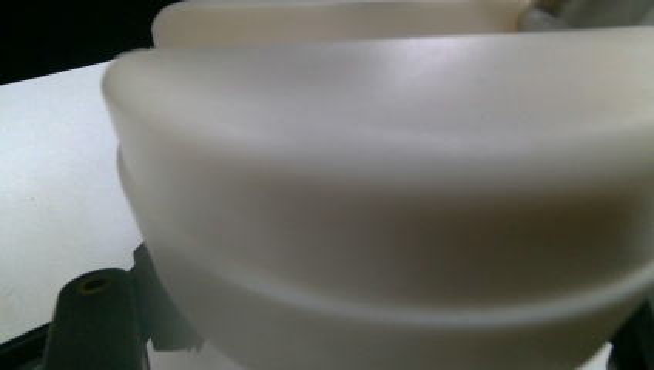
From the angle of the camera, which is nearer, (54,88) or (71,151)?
(71,151)

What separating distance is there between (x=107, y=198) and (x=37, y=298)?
2.55 inches

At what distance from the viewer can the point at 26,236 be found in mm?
167

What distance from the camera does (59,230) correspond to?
0.17 metres

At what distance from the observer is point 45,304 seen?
0.14 m

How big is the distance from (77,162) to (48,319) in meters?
0.12

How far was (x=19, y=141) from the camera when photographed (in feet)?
0.78

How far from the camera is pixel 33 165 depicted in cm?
21.4

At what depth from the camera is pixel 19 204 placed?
186 millimetres

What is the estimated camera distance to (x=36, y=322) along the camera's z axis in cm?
13.2

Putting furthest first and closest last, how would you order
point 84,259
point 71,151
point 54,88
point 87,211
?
1. point 54,88
2. point 71,151
3. point 87,211
4. point 84,259

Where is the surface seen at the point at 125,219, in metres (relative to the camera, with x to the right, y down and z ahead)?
(-0.106, 0.019, 0.177)

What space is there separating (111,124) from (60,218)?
107mm

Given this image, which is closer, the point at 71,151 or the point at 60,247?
the point at 60,247

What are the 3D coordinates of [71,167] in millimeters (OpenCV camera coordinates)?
(-163, -11, 213)

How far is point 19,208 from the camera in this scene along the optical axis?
0.18m

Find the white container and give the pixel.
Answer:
[386,191]

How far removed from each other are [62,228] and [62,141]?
0.10m
